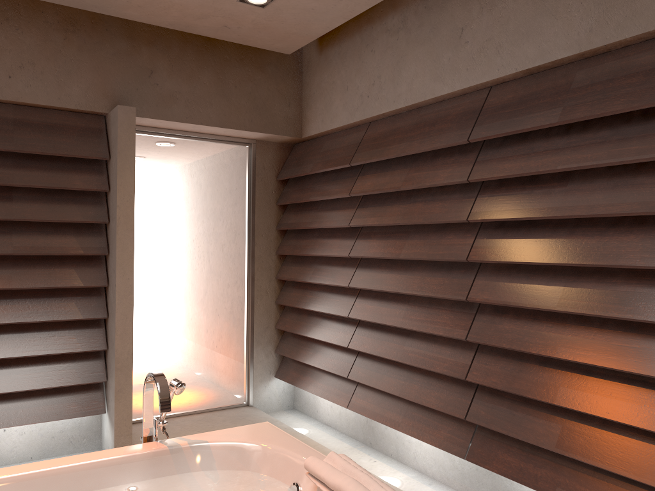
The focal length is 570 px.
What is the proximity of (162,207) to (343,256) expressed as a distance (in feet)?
4.36

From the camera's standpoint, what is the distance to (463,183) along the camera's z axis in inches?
113

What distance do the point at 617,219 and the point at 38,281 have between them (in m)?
2.94

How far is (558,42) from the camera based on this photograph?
7.80 ft

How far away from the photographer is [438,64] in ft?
9.78

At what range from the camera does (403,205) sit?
3171mm

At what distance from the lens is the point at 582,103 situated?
2234 mm

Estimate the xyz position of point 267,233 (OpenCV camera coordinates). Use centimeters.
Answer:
(-46, -9, 431)

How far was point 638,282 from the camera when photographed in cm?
208

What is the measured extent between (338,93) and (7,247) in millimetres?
2198

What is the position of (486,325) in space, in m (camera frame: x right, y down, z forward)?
(0.74, 0.37, 2.64)

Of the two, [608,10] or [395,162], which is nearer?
[608,10]

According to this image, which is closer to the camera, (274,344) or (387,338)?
(387,338)

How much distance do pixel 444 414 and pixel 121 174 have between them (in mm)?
2219

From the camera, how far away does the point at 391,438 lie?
3435 millimetres

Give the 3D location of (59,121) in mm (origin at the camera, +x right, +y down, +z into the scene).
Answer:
(-1578, -728, 3336)

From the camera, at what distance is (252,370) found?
4.26 metres

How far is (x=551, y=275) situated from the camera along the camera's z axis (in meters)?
2.39

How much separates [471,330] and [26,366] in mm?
2456

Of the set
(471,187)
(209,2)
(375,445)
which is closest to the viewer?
(471,187)

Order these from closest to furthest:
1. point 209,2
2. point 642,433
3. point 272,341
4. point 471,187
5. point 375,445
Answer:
point 642,433 → point 471,187 → point 209,2 → point 375,445 → point 272,341

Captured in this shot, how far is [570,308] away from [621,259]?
280 millimetres
